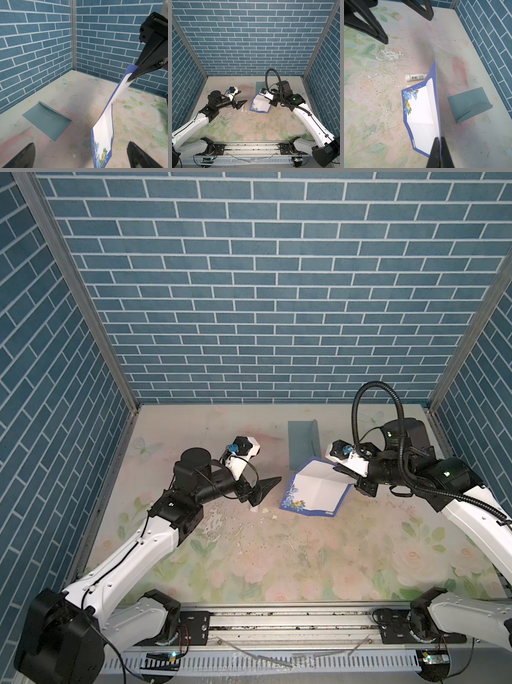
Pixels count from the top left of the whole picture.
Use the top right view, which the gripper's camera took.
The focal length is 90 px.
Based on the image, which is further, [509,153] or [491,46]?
[491,46]

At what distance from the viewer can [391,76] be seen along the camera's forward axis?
0.394m

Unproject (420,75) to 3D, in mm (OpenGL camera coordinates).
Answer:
(-27, 30, -396)

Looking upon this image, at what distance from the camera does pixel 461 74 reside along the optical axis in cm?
48.1

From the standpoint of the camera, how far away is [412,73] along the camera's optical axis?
16.48 inches

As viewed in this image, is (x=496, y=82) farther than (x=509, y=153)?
Yes

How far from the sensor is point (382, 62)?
409 mm

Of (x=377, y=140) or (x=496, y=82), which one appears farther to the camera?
(x=496, y=82)

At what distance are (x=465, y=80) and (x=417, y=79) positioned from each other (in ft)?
0.813

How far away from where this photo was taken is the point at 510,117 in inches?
17.51

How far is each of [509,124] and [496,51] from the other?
365 millimetres

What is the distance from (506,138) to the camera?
1.302 ft

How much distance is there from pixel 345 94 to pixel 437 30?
1.677 feet

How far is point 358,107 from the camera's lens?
328mm

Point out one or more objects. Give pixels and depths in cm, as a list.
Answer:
- table [359,116]: 32.0 cm
- letter [421,110]: 20.4 cm
- envelope [468,104]: 42.1 cm

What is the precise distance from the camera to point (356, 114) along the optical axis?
1.049 ft

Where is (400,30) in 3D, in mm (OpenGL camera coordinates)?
(-132, 247, -498)

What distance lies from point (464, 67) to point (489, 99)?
8.06 inches
